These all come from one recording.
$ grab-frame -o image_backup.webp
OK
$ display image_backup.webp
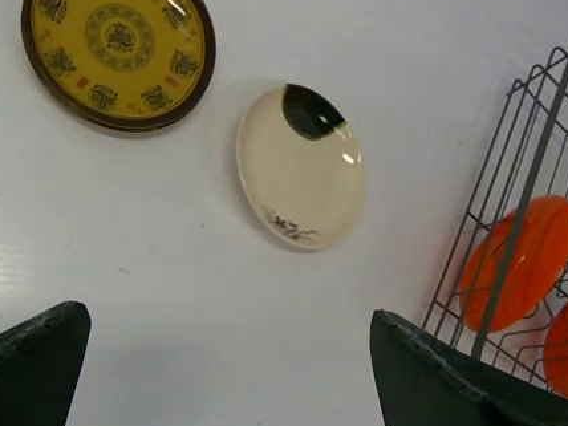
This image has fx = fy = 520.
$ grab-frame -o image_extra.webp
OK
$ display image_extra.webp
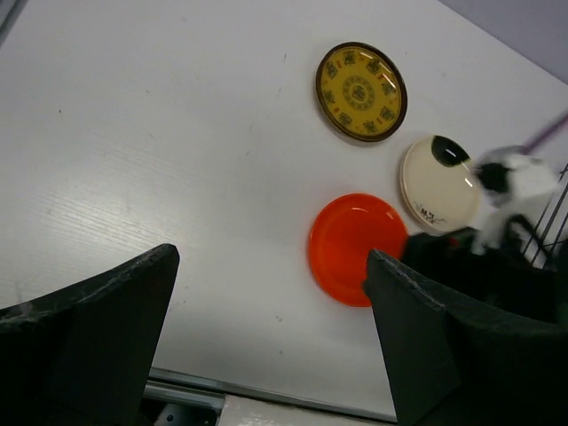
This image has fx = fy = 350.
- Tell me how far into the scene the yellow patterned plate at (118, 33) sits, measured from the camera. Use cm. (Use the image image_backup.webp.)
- roughly 42.1 centimeters
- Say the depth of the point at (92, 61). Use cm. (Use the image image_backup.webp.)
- roughly 40.7 centimeters
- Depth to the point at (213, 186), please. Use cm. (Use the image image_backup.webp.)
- roughly 44.9 centimeters
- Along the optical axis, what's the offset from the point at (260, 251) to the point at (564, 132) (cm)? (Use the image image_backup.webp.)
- roughly 24.4 centimeters
